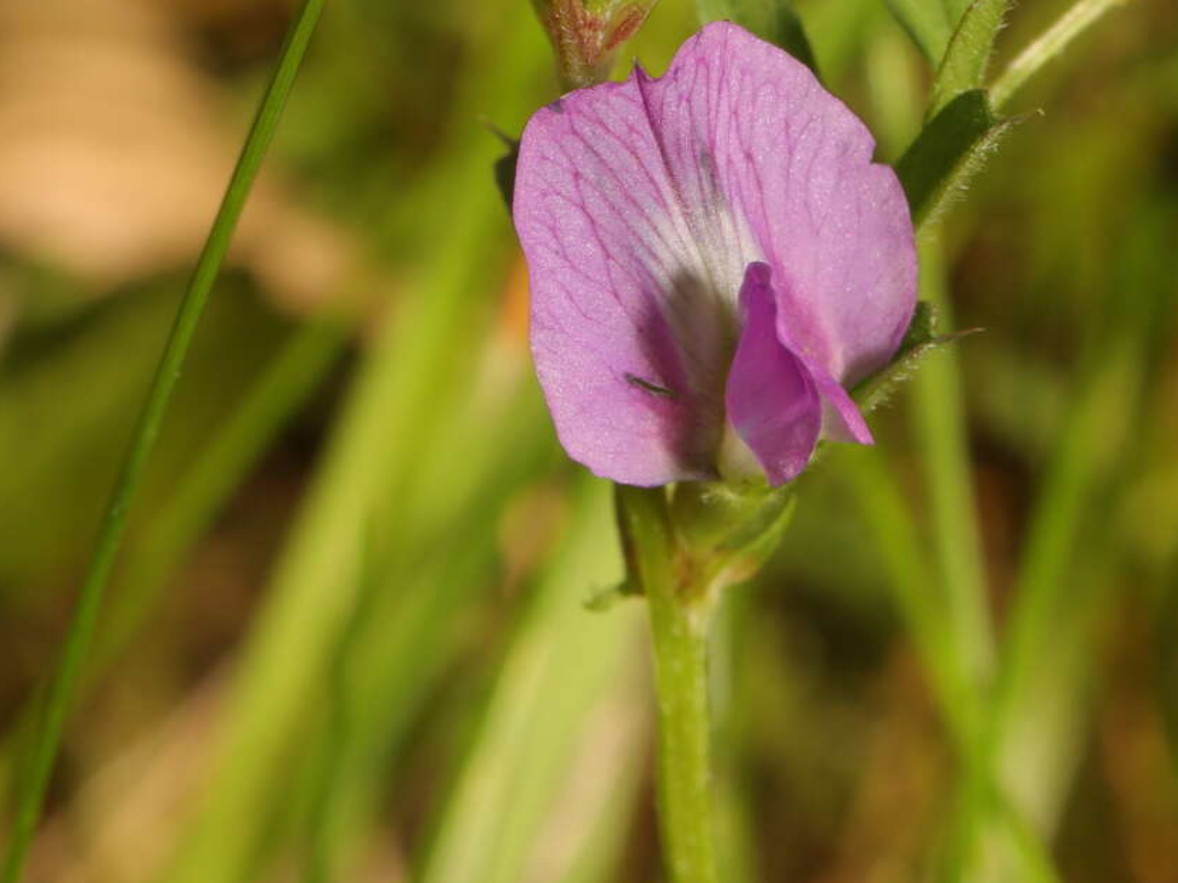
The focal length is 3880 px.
**For this image, determine the depth of the veined petal near <709, 260>.
a: 0.288 meters b: 0.156 meters**
b: 0.156 meters

**Estimate how far from the lens pixel <605, 190> is.
a: 0.152 meters b: 0.090 meters**
a: 0.152 meters

**Does pixel <620, 125> lie beyond 0.1 meters of the camera?
a: Yes b: No**
a: Yes

